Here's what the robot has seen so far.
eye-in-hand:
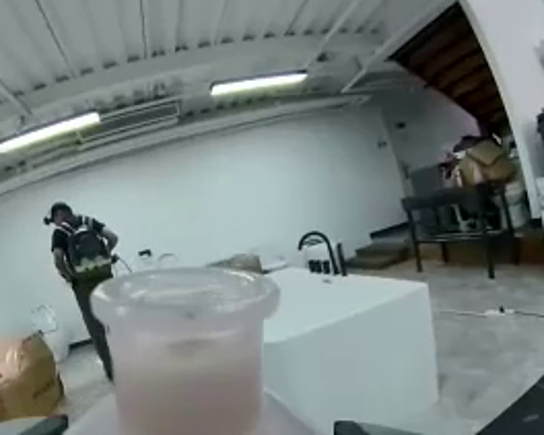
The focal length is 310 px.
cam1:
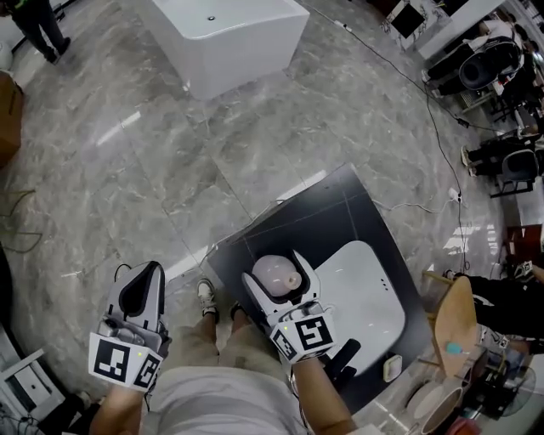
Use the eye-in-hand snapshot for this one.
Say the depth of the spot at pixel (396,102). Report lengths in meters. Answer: ~5.27 m.
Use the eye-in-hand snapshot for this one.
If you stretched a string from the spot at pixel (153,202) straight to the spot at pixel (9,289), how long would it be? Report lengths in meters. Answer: ~2.42 m.
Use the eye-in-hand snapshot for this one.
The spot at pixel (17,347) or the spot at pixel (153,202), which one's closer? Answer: The spot at pixel (17,347).
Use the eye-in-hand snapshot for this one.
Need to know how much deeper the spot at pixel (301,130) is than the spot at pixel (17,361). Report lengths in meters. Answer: ~3.18 m.
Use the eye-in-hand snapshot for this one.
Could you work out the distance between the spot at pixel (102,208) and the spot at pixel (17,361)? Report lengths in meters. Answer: ~2.51 m.
